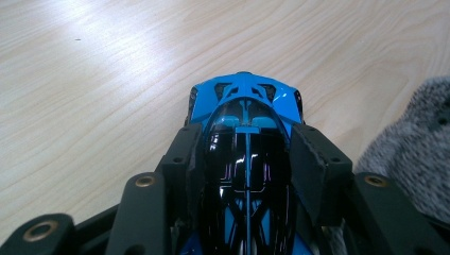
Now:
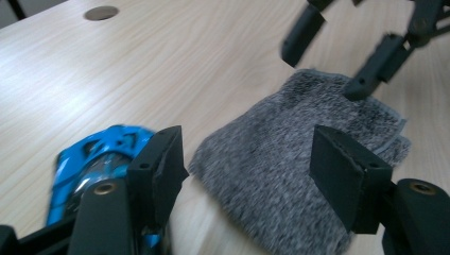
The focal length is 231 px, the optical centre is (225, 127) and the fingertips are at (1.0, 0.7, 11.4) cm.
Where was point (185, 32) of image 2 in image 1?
out of view
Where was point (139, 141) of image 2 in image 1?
[278, 95]
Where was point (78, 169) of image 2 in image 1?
[213, 107]
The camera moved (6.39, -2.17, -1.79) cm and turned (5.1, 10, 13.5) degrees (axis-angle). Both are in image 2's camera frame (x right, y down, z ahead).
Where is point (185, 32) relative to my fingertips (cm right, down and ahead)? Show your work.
In image 1: out of view, so can't triangulate
Depth by eye ≈ 30.3 cm
Right of the camera = (x - centre x) * depth / focal length = (185 - 225) * 30.3 / 231 = -5.2 cm
Down from the camera = (y - centre y) * depth / focal length = (32 - 127) * 30.3 / 231 = -12.5 cm
From the fingertips = (right, down, depth) - fingertips = (-5.2, -12.5, 30.3) - (1.0, 0.7, 11.4) = (-6.2, -13.2, 18.9) cm
If I closed now, would that point be between the fingertips? no
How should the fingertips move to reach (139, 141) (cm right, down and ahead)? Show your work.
In image 1: (278, 95)
Lens distortion: small
With the camera's turn undone = (278, 95) rotated by (-5.1, -10, -13.5) degrees = (231, 110)
Disparity in x = 231 - 139 = 92 px
Pixels from centre = 231 - 225 = 6 px
Depth = (focal length * move right - pixels from centre * move ahead) / disparity = (231 * 6.39 - 6 * (-1.79)) / 92 = (1476.09 - (-10.74)) / 92 = 1486.83 / 92 = 16.2 cm
Right of the camera = (x - centre x) * depth / focal length = (139 - 225) * 16.2 / 231 = -6.0 cm
Down from the camera = (y - centre y) * depth / focal length = (141 - 127) * 16.2 / 231 = 1.0 cm
From the fingertips = (right, down, depth) - fingertips = (-6.0, 1.0, 16.2) - (1.0, 0.7, 11.4) = (-7.0, 0.3, 4.8) cm
If I closed now, would that point be between the fingertips? no
